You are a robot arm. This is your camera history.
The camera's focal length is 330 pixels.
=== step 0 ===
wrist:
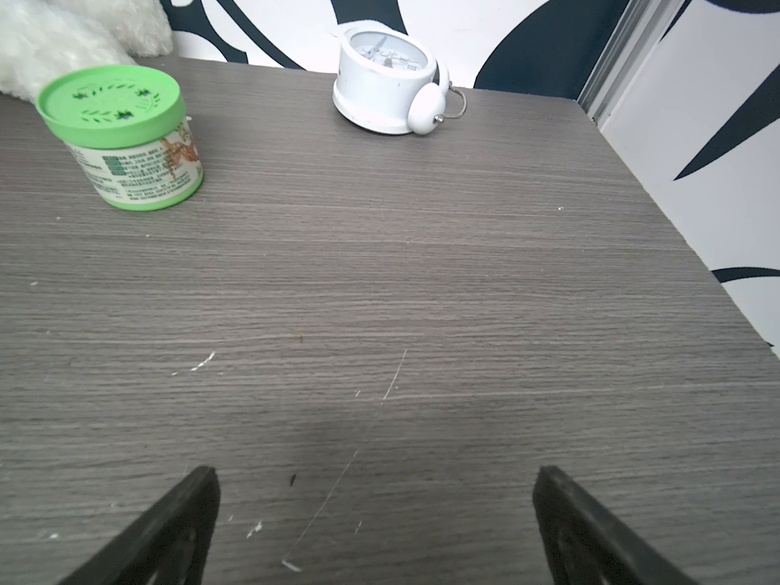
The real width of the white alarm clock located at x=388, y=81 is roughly 99 millimeters.
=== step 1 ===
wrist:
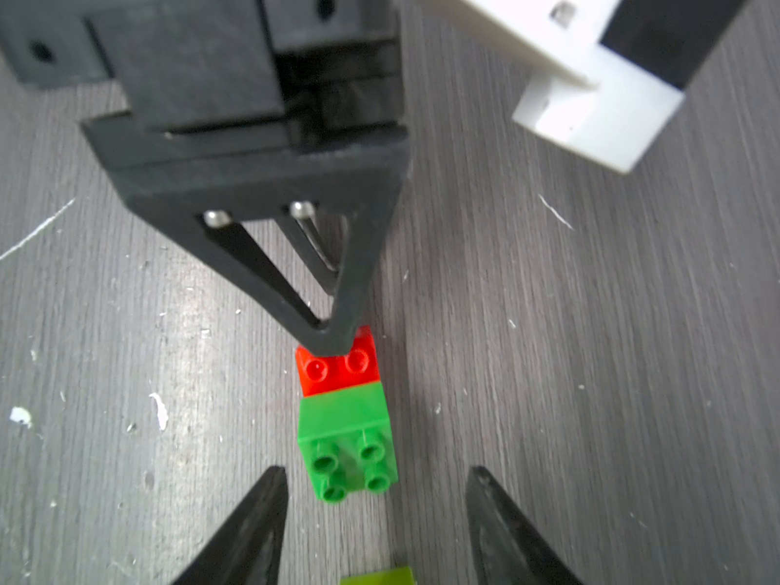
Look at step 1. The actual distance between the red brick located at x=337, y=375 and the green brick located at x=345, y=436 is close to 24 millimeters.
